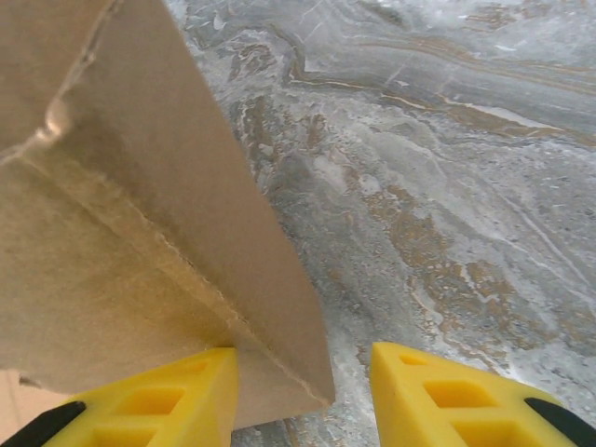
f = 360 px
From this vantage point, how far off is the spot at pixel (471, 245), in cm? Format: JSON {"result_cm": 20.0}
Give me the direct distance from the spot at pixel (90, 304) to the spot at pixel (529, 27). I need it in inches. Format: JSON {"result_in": 12.2}
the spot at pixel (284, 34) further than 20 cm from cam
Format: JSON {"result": true}
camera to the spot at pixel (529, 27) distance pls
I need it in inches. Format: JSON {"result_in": 9.9}
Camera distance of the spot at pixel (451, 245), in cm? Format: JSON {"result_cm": 20.4}
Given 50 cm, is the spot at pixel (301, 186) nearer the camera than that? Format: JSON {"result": true}
